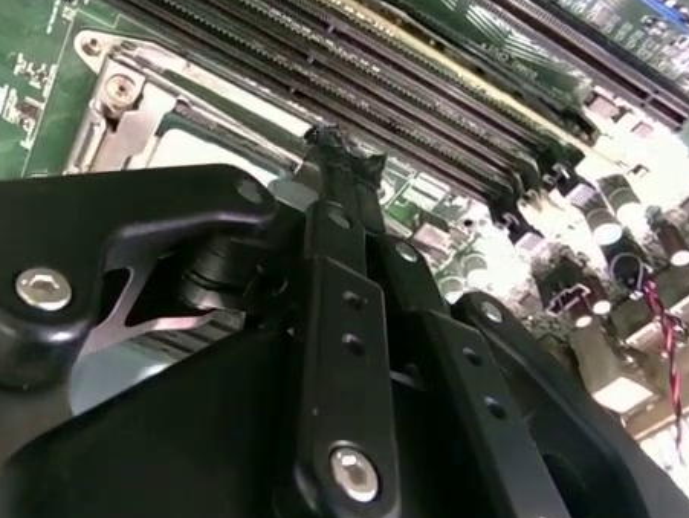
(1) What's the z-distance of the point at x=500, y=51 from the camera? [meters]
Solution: ~0.160 meters.
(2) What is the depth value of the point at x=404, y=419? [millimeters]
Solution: ~86 millimeters.
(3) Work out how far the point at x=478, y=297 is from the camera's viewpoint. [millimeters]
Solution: ~125 millimeters.
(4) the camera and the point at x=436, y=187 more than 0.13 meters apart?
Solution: Yep.
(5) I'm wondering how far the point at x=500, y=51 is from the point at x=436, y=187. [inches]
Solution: ~1.8 inches.
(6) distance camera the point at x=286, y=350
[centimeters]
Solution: ~8.6 centimeters.
